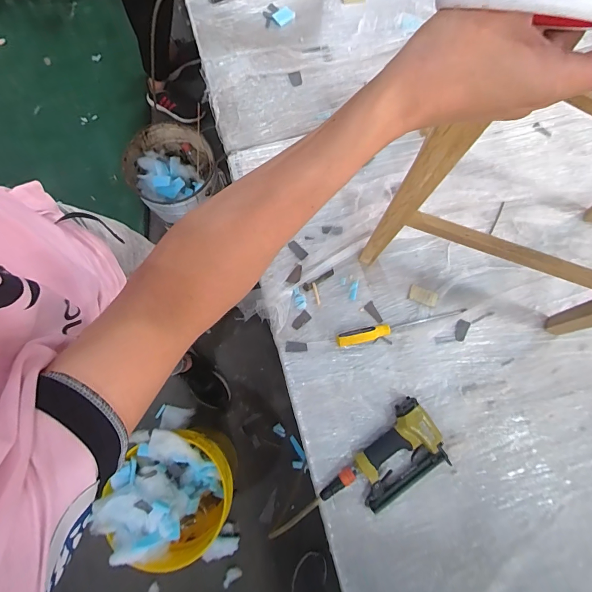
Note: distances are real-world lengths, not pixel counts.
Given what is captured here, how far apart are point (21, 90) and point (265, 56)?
1350 millimetres

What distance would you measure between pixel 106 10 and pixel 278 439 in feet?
6.583

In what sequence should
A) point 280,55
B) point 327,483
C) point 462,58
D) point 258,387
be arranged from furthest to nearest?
point 258,387 → point 280,55 → point 327,483 → point 462,58

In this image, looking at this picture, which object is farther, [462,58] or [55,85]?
[55,85]

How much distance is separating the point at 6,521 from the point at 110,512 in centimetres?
90.5

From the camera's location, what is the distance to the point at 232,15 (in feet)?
2.970

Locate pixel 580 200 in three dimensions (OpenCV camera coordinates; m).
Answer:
(0.651, -0.218, 0.805)

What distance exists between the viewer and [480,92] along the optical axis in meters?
0.194

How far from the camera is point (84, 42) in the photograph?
5.166 feet

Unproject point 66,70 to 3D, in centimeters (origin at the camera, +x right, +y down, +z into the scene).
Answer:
(-101.8, -99.8, 155.7)

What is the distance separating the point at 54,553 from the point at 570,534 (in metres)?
0.916

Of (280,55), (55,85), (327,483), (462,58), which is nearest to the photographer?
(462,58)

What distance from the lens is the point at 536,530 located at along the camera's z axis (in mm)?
699

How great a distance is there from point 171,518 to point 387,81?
105.9cm

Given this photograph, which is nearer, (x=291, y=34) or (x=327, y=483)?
(x=327, y=483)

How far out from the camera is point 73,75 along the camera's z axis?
1.557 metres

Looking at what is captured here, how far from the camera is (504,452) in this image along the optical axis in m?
0.708

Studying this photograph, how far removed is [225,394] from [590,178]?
1.238 metres

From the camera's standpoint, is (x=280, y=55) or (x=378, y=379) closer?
(x=378, y=379)

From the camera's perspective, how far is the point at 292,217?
0.251 metres

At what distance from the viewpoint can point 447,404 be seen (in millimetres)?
724

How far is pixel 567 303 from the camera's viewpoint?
754mm

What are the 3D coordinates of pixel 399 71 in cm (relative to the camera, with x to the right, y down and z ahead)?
(5.8, -12.7, 19.9)
